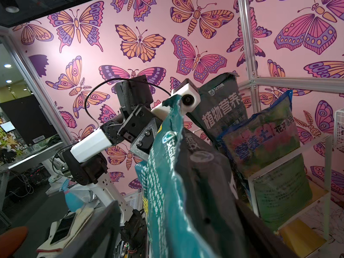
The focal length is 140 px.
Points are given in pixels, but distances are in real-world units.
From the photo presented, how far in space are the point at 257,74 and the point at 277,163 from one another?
595 mm

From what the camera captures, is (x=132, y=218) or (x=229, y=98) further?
(x=132, y=218)

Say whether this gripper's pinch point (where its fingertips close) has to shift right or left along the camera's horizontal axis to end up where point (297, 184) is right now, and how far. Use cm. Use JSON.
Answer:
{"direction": "right", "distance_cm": 25.6}

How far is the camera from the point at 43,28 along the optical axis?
2.077ft

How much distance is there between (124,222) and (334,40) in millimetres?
627

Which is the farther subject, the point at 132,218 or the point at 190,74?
the point at 190,74

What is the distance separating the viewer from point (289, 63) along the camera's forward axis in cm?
53.0

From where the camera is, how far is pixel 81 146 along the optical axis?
1.308 ft

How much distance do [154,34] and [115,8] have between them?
186 millimetres

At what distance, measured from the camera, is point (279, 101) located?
303 mm

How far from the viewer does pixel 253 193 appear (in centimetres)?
27.7

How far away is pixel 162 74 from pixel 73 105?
474 millimetres

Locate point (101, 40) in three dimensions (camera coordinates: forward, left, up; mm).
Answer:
(666, 322, 376)

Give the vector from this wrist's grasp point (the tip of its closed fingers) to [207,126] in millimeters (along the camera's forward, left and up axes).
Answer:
(222, -76, 55)

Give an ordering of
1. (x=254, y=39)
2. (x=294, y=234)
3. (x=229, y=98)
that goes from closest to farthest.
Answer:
1. (x=229, y=98)
2. (x=294, y=234)
3. (x=254, y=39)

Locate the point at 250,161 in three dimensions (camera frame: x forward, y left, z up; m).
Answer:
(0.288, -0.159, -0.060)

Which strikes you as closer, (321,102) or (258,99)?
(321,102)

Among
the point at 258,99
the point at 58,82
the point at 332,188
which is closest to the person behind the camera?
the point at 332,188

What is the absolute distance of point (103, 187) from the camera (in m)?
0.502

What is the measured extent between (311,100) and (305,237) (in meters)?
0.415

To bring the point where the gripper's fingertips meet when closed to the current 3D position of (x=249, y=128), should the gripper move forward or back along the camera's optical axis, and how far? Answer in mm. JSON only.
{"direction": "forward", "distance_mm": 193}

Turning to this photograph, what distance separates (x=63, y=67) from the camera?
0.688 m

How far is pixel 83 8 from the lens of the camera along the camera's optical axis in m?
0.624

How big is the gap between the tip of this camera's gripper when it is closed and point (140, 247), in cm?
66.3

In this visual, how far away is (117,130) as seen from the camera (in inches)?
12.60

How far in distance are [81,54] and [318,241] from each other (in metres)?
1.071

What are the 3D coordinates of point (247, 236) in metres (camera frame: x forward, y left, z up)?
(0.065, -0.034, -0.045)
